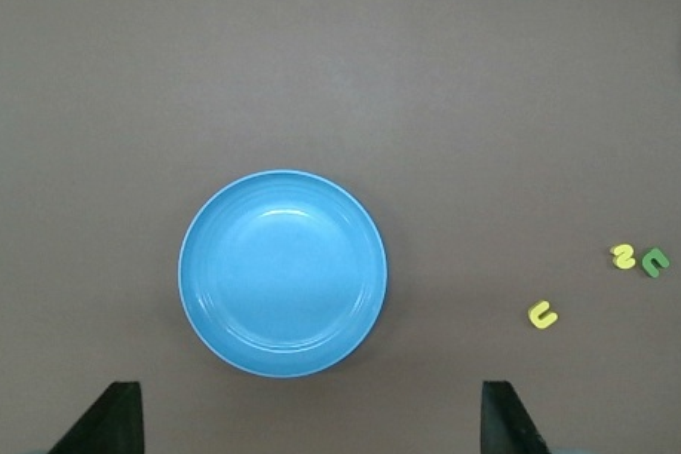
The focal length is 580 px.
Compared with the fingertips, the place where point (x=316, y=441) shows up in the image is lower.
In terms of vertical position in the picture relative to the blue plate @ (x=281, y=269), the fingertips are further down.
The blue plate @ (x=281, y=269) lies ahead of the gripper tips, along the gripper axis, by 15 inches.
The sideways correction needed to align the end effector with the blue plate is 2 inches to the left.
